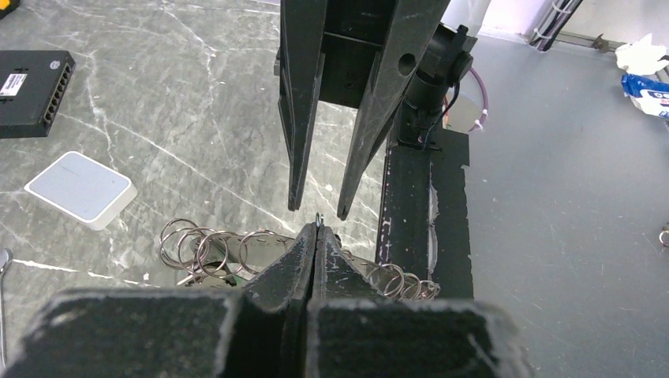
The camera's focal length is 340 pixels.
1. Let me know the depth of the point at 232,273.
roughly 38.2 centimetres
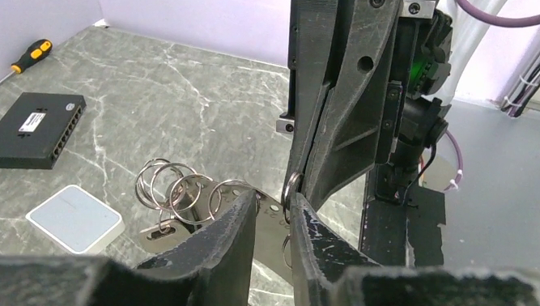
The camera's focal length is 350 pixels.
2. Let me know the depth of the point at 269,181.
roughly 55.6 centimetres
